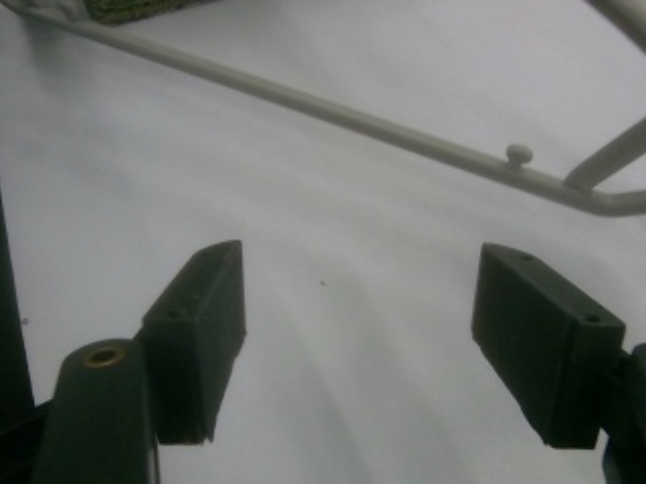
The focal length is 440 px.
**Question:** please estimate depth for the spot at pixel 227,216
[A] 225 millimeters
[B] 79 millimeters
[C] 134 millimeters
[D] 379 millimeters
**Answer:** A

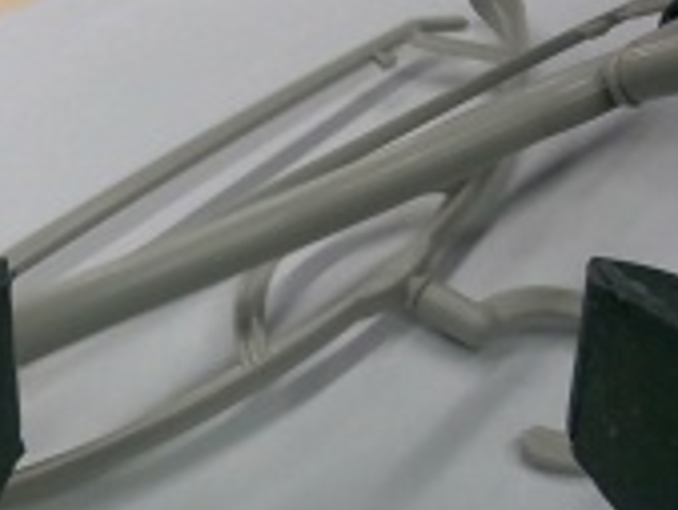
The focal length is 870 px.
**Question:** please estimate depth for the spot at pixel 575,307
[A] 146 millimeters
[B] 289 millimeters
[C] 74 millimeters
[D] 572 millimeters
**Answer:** B

